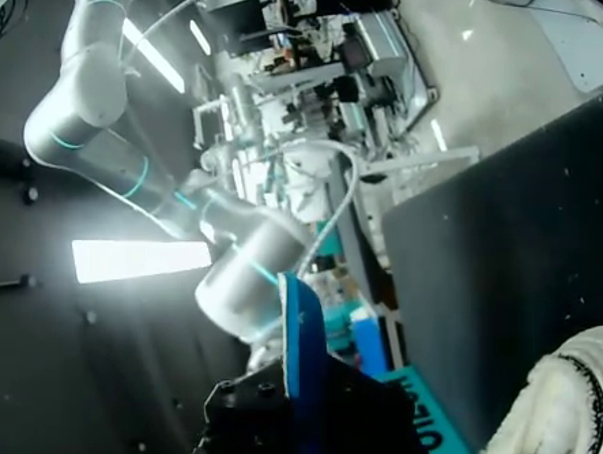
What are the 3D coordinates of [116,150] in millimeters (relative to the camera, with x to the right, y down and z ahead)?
(-317, -139, 410)

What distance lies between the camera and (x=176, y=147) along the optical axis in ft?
14.543

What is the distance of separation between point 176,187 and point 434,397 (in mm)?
661

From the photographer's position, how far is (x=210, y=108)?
1.886 meters

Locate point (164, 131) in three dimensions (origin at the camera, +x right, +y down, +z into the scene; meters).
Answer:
(-2.218, -1.592, 4.131)

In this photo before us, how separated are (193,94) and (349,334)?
482.9 cm

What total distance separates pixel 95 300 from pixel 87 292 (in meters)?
0.127

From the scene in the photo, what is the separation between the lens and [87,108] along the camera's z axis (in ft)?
0.956

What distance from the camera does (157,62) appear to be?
3.116 meters

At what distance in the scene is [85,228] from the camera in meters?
2.284

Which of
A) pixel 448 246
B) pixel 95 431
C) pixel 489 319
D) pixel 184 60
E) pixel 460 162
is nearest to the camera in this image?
pixel 489 319

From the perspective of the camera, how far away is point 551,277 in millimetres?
131

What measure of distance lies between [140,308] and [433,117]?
11.063ft

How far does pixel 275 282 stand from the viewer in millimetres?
351

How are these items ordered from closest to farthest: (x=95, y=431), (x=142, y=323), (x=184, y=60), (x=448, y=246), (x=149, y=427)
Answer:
1. (x=448, y=246)
2. (x=95, y=431)
3. (x=149, y=427)
4. (x=142, y=323)
5. (x=184, y=60)

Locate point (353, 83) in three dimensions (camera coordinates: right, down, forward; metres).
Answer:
(0.388, -1.111, 2.006)

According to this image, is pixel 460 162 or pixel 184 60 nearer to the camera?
pixel 460 162

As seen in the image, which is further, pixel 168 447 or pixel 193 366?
pixel 193 366

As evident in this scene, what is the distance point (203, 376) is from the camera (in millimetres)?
3590

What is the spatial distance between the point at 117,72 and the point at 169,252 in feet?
8.877

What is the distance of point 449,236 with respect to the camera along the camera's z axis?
296 millimetres

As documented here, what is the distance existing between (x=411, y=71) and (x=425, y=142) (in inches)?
20.55

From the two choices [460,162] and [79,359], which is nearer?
[460,162]
